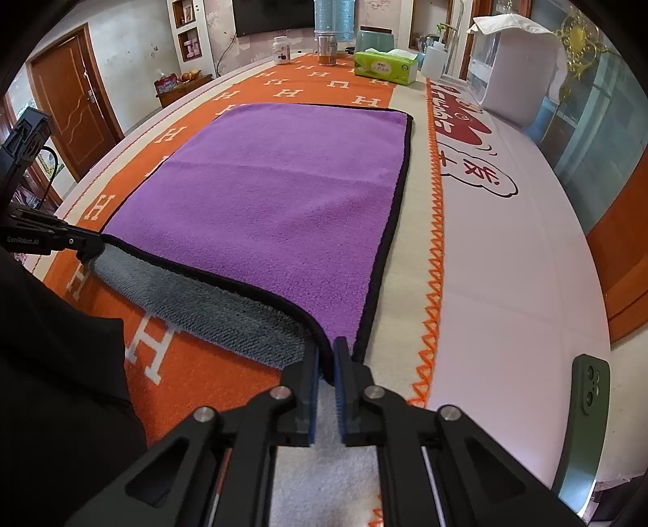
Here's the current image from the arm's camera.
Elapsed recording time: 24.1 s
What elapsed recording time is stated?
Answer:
The stated elapsed recording time is 24.1 seconds.
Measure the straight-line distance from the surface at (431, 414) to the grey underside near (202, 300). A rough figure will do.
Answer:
Best guess: 0.15 m.
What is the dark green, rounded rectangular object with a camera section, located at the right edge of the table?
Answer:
It appears to be a mobile phone.
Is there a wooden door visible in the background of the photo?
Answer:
Yes, a brown wooden door is visible in the background.
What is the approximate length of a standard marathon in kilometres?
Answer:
A standard marathon is approximately 42.2 kilometres long.
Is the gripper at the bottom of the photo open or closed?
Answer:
The gripper is nearly closed, with only a narrow gap between its jaws.
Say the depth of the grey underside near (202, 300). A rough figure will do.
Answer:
0.15 m, roughly.
